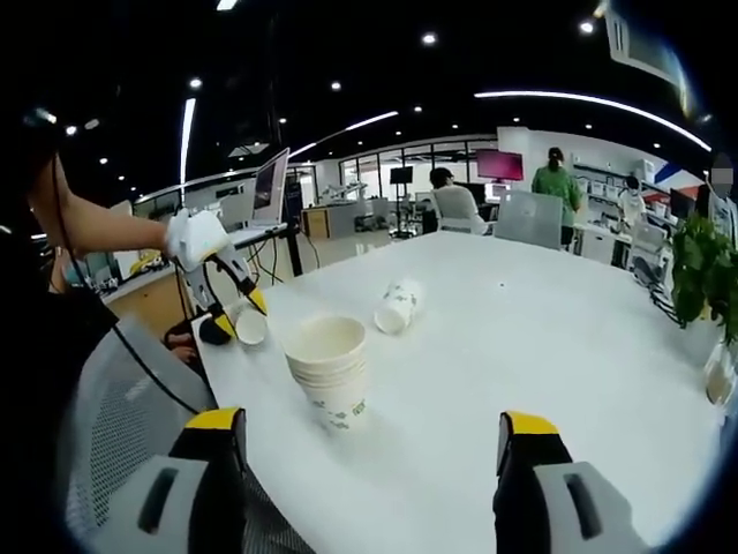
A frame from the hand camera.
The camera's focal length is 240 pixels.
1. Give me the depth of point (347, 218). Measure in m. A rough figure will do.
The camera is 4.93 m from point (347, 218).
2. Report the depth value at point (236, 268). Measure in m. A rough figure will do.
Looks like 0.33 m.
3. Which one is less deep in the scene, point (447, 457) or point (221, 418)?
Point (221, 418) is the nearer one.
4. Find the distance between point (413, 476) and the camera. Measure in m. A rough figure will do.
The depth is 0.17 m.
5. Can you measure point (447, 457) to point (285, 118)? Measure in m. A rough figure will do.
Looks like 4.96 m.
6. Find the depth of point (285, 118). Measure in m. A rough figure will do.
3.38 m.
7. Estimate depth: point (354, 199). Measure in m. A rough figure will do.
The camera is 5.07 m from point (354, 199).
